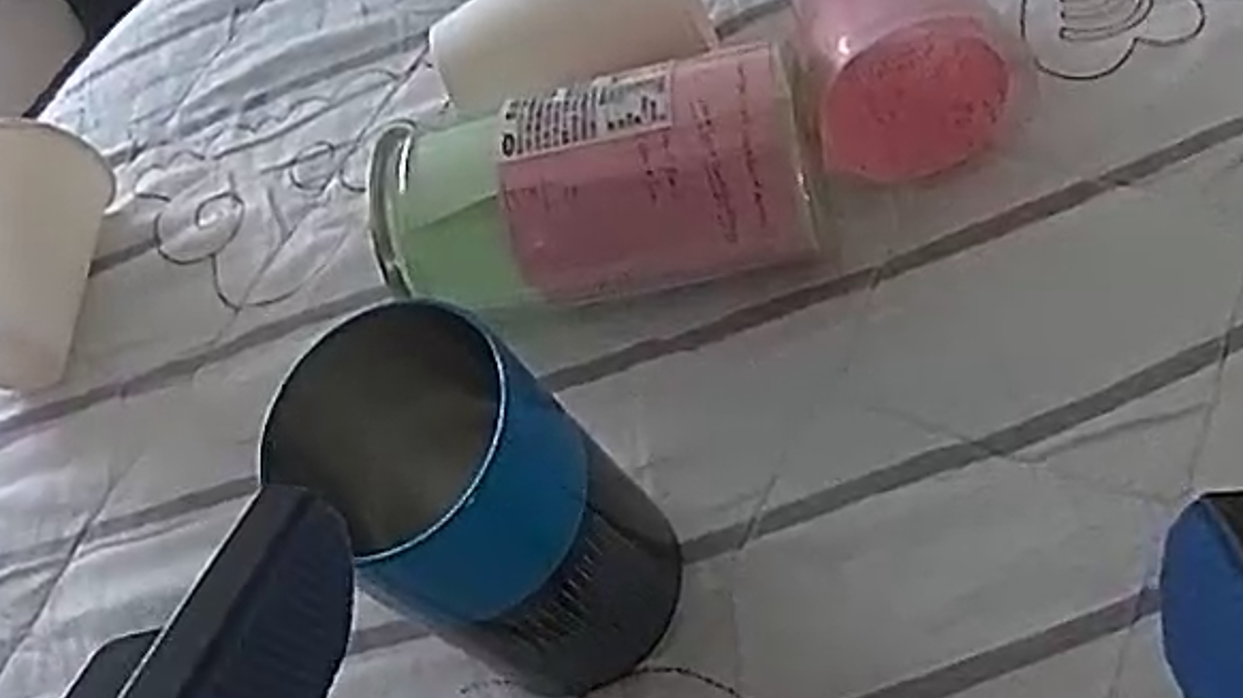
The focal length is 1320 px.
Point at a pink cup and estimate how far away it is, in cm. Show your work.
Position in the image: (908, 54)
Endpoints: (806, 70), (1007, 27)
Size in the image = √((1007 - 806)² + (70 - 27)²) = 206 px
Physical size ≈ 6.2 cm
Distance from the camera = focal length × physical size / size in the image = 1320 × 6.2 / 206 = 39.7 cm
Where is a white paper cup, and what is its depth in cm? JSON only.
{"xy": [30, 188], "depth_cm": 44.9}
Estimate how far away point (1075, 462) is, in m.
0.344
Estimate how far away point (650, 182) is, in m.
0.374
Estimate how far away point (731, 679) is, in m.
0.329
